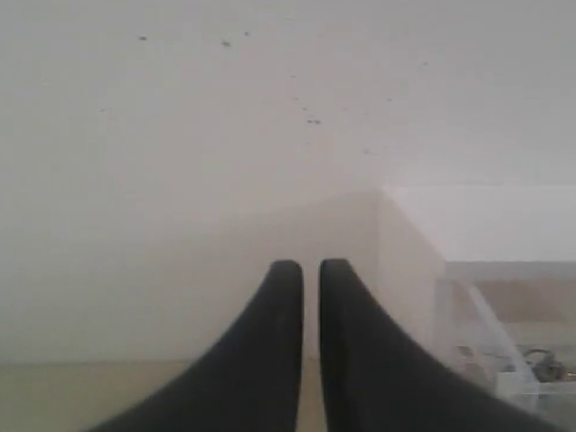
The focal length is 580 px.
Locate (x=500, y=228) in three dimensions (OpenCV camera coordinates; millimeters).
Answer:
(210, 13, 571)

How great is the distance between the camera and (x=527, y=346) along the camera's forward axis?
1.784 feet

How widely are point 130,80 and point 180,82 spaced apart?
5.6 centimetres

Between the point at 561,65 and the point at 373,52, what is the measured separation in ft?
0.744

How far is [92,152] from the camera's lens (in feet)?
2.239

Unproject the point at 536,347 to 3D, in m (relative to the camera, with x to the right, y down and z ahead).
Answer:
(0.230, 0.121, 0.545)

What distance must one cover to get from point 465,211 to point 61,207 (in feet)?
1.526

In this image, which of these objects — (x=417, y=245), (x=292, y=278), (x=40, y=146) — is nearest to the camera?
(x=292, y=278)

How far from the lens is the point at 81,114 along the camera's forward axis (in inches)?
26.32

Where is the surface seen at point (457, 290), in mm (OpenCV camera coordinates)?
(150, 65, 516)

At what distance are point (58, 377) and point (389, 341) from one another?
2.436 ft

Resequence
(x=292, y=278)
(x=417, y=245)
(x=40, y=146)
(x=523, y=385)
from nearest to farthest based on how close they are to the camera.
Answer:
(x=292, y=278), (x=523, y=385), (x=417, y=245), (x=40, y=146)

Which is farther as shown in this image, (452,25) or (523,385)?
(452,25)

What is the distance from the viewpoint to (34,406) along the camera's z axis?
0.685 metres

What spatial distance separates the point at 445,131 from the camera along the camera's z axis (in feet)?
2.268

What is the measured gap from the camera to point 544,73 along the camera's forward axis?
674mm

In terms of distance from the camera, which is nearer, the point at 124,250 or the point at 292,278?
the point at 292,278

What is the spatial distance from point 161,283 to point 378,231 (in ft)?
0.907

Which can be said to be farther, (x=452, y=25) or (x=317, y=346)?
(x=452, y=25)

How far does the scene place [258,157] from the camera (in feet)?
2.269

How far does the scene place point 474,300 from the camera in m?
0.487

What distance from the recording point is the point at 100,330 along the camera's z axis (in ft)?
2.465

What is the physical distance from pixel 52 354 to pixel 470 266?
0.536 metres
